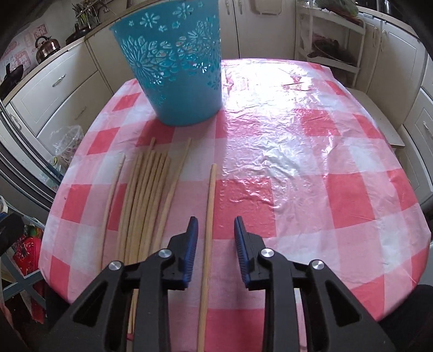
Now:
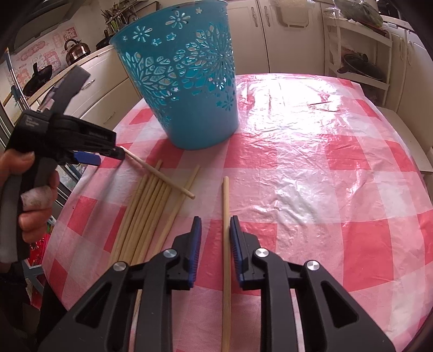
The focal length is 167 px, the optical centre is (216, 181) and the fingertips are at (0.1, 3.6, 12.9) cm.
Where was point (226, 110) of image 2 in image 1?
[214, 89]
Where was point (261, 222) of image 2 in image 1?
[256, 177]
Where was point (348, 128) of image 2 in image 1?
[319, 104]
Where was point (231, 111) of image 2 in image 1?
[218, 91]
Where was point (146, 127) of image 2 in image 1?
[131, 112]
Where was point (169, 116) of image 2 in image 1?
[164, 96]
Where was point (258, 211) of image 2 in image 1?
[252, 169]
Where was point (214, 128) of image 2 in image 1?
[204, 105]
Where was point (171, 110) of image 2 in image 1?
[167, 89]
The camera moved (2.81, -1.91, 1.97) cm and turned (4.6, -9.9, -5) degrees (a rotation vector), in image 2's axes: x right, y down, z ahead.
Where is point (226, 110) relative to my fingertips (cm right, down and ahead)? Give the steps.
In image 1: (214, 89)
Lens distortion: large, but it has little effect on this depth
Without the rotation = (214, 89) rotated by (-4.6, 9.9, 5) degrees = (250, 106)
Shift in x = 250 − 226 = 24 px
Pixels from centre = 250 − 216 = 34 px
Depth = (focal length × move right − pixels from centre × move ahead) / shift = (167 × 2.81 − 34 × 1.97) / 24 = (469.27 − 66.98) / 24 = 402.29 / 24 = 16.8 cm
Right of the camera ≈ 1.1 cm
Down from the camera ≈ -7.7 cm
Offset = (right, down, depth) − fingertips = (1.1, -7.7, 16.8) − (0.1, 3.6, 12.9) = (1.0, -11.3, 3.9) cm
Would the fingertips close on that exact spot? no
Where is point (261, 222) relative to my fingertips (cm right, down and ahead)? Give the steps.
In image 1: (256, 177)
Lens distortion: small
Without the rotation = (256, 177) rotated by (-4.6, 9.9, 5) degrees = (288, 196)
Shift in x = 288 − 261 = 27 px
Pixels from centre = 288 − 216 = 72 px
Depth = (focal length × move right − pixels from centre × move ahead) / shift = (167 × 2.81 − 72 × 1.97) / 27 = (469.27 − 141.84) / 27 = 327.43 / 27 = 12.1 cm
Right of the camera ≈ 3.4 cm
Down from the camera ≈ 3.1 cm
Offset = (right, down, depth) − fingertips = (3.4, 3.1, 12.1) − (0.1, 3.6, 12.9) = (3.3, -0.5, -0.8) cm
Would the fingertips close on that exact spot? maybe
